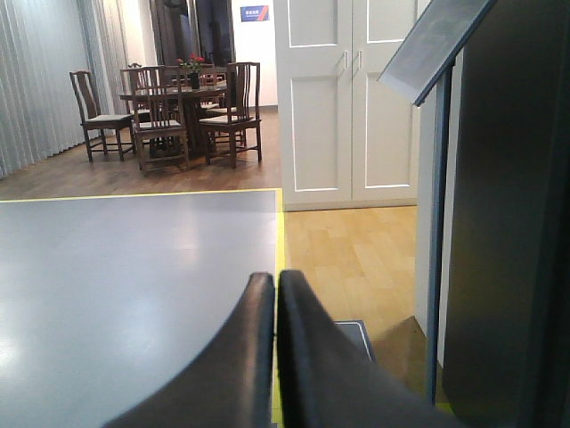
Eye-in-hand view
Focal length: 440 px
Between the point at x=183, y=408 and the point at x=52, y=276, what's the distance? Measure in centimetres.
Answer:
~260.0 centimetres
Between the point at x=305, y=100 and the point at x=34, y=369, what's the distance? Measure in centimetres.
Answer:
~205.4 centimetres
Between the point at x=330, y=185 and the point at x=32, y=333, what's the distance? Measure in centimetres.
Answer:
~191.8 centimetres
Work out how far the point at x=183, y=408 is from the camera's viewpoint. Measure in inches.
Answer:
~2.4 inches
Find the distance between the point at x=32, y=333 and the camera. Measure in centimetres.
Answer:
~186.9 centimetres
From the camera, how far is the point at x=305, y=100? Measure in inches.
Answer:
~112.0 inches
